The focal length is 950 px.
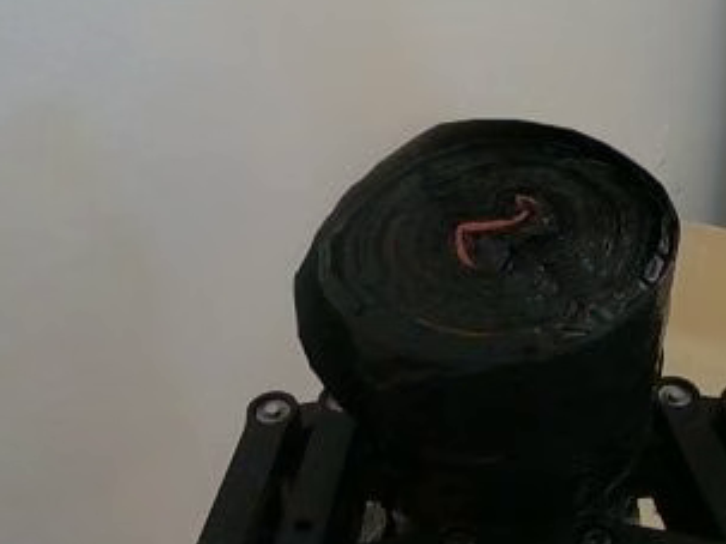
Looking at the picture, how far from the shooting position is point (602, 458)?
12.6 centimetres

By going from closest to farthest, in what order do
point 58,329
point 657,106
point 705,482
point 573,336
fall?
point 573,336 → point 705,482 → point 58,329 → point 657,106

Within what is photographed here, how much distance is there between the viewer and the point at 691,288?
0.521 m

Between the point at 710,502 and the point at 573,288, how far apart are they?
0.042m

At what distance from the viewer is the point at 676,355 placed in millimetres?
529

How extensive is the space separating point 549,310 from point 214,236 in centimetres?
16.3

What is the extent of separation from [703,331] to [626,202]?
435mm

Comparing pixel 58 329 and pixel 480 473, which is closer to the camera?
pixel 480 473

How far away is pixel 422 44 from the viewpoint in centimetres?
31.6

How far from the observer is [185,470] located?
0.936 feet

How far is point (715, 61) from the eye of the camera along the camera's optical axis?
0.592m

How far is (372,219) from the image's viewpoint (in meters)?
0.133

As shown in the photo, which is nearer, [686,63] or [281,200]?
[281,200]

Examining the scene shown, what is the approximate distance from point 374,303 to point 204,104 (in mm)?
140

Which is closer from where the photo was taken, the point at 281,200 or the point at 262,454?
the point at 262,454

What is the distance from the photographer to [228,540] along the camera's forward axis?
5.54 inches

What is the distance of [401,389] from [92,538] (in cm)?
17.5

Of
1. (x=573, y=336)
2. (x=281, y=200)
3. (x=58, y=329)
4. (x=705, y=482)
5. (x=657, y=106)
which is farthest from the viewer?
(x=657, y=106)

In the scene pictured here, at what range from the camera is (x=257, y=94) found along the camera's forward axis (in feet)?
0.854

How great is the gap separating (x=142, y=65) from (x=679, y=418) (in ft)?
0.487

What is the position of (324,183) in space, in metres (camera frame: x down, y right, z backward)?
(-0.028, -0.011, -0.295)

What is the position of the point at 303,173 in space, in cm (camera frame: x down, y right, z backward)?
(-2.9, -1.7, -28.6)

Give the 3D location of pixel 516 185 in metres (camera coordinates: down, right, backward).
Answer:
(-0.012, 0.022, -0.133)
